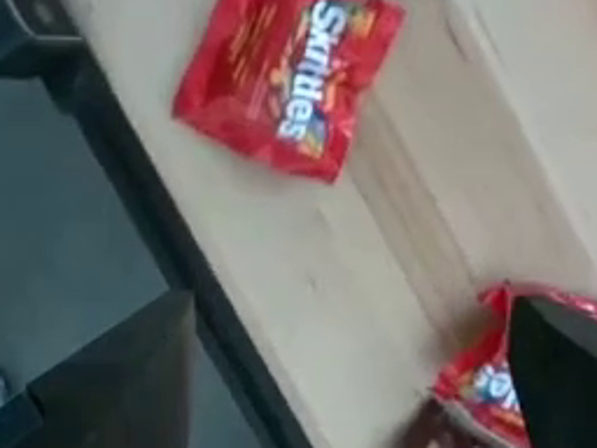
pixel (544,87) camera depth: 29.9 centimetres
pixel (371,276) camera distance: 31.9 centimetres
pixel (313,376) or pixel (591,444) nearer camera: pixel (591,444)
